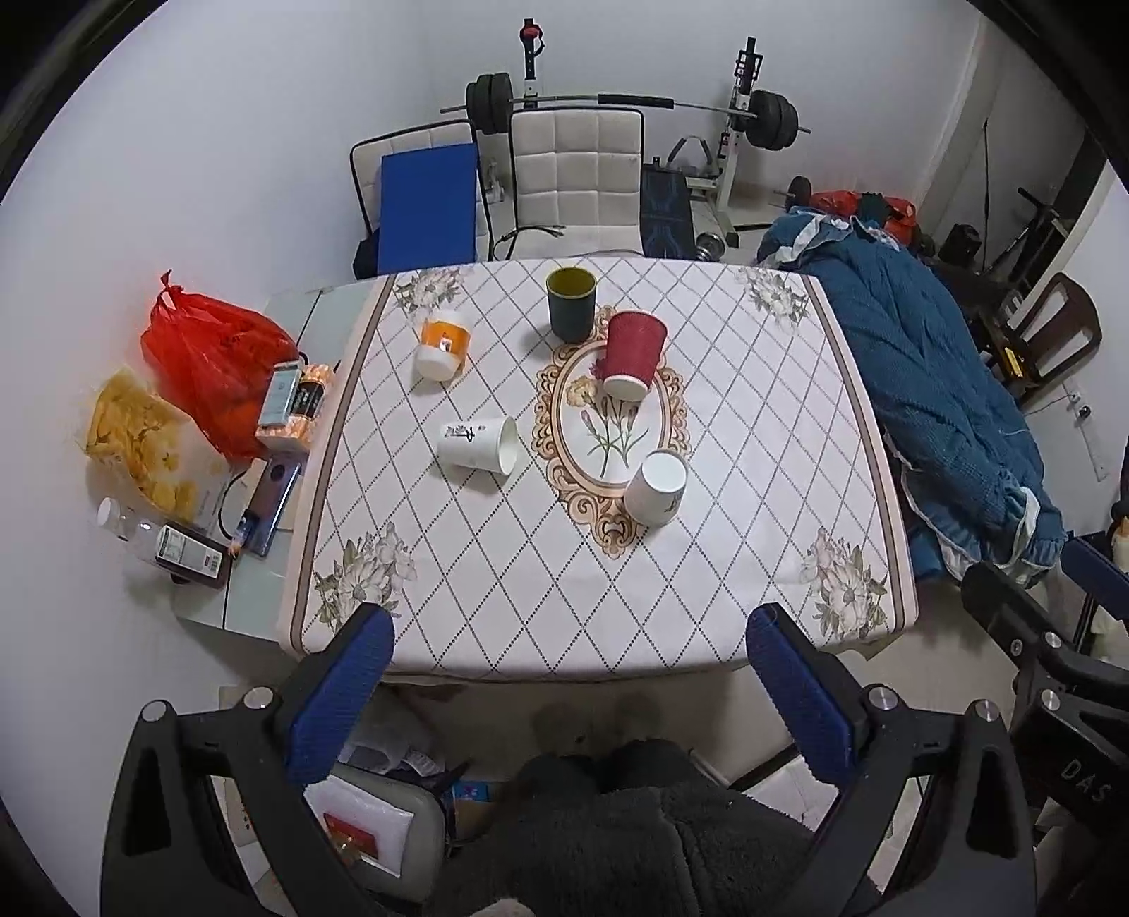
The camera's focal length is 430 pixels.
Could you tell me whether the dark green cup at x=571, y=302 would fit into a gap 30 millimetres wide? No
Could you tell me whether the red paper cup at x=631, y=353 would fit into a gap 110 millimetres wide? Yes
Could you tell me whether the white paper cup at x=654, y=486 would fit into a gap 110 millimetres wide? Yes
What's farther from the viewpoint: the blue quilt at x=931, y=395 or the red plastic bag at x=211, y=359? The blue quilt
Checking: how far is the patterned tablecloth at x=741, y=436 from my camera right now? Roughly 57.4 centimetres
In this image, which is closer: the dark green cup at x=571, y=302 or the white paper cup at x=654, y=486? The white paper cup
